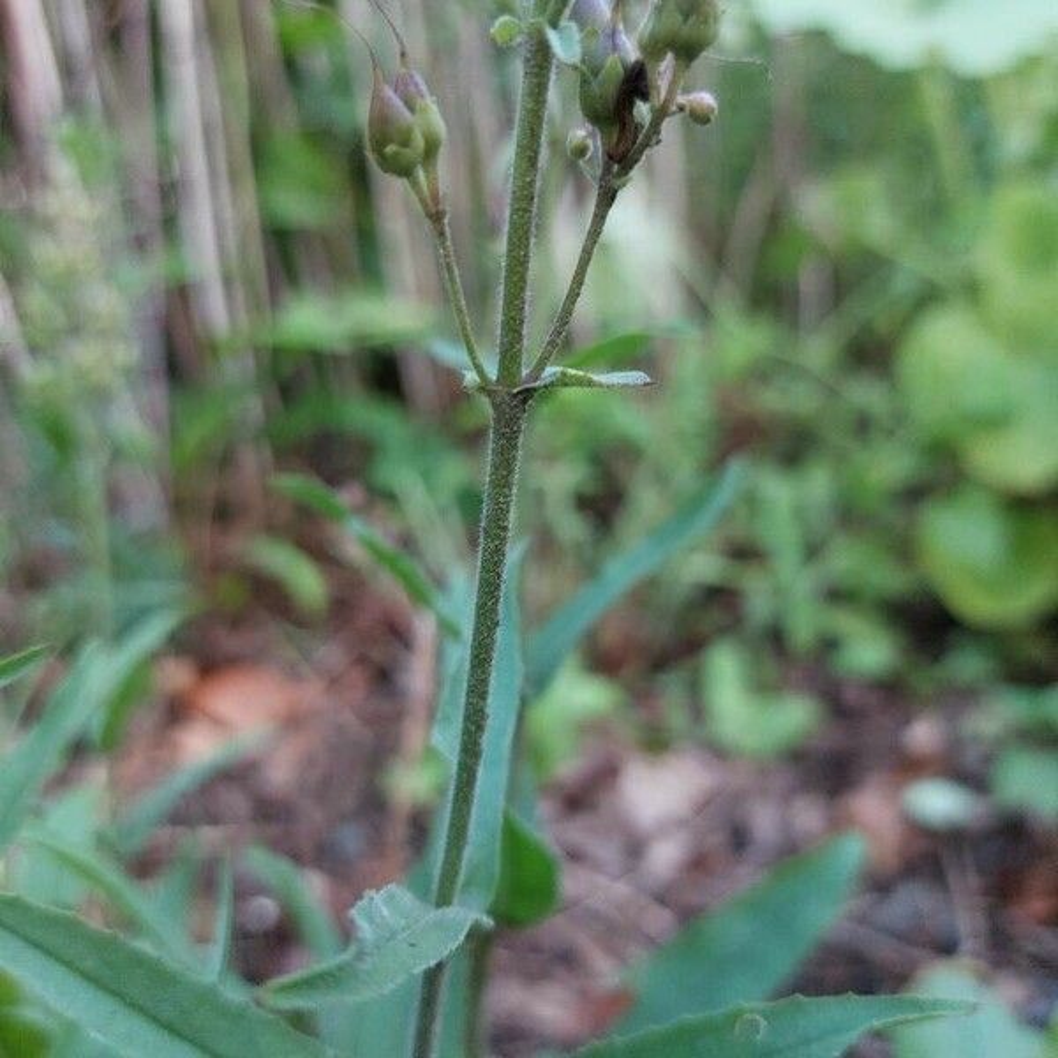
- distance the green seed capsule at (394, 133) to the main stem at (492, 485) (centimetres): 3
